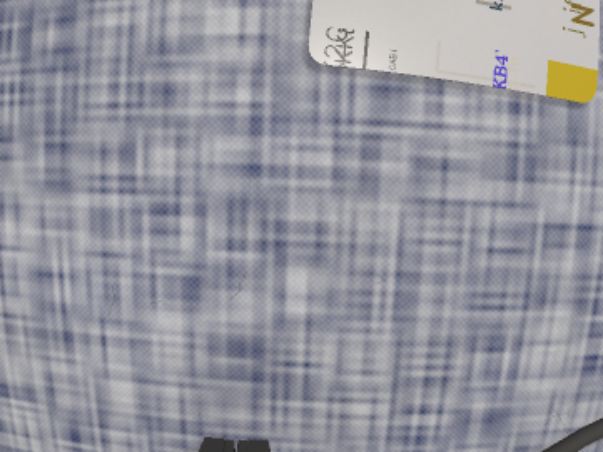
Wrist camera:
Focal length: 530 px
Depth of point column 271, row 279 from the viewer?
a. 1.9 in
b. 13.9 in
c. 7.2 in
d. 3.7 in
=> d
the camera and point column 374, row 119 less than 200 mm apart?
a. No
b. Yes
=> b
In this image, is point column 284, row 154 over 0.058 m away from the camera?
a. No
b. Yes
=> b
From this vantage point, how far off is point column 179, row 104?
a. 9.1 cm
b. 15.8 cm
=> a
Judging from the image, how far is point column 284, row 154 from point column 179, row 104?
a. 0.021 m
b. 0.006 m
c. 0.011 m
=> a
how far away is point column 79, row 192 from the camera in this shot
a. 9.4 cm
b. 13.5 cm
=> a
